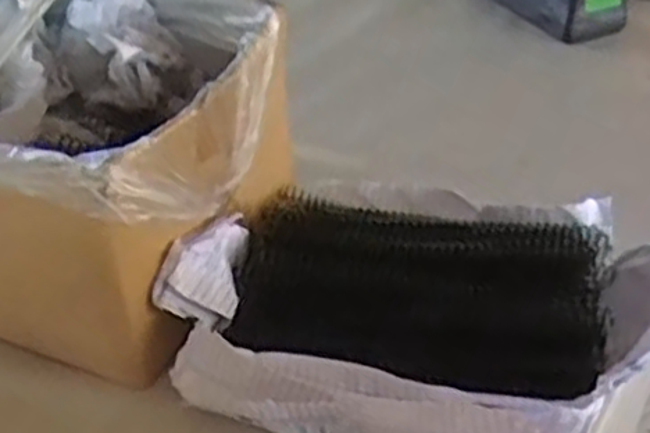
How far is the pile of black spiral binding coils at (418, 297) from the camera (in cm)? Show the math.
Opposite edges: (233, 278), (606, 316)
Real size ≈ 24.8 cm
Apparent size = √((606 − 233)² + (316 − 278)²) = 375 px
Focal length ≈ 910 px
Depth = focal length × real size / apparent size = 910 × 24.8 / 375 = 60.2 cm
